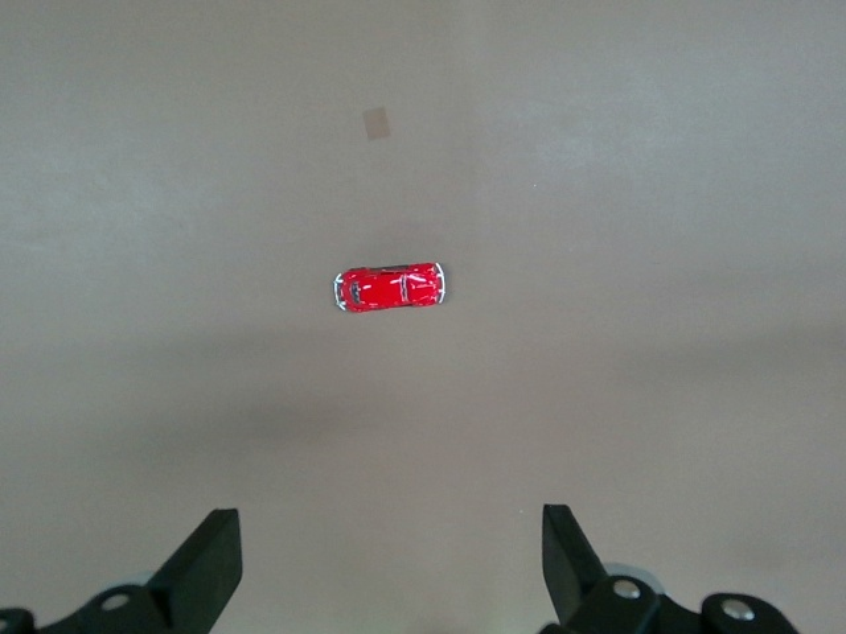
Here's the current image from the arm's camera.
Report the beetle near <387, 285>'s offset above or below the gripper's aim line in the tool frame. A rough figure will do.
3 in up
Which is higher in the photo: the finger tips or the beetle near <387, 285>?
the beetle near <387, 285>
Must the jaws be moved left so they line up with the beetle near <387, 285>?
yes
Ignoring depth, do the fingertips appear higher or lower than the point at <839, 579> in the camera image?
higher
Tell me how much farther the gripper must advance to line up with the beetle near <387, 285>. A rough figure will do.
approx. 15 in
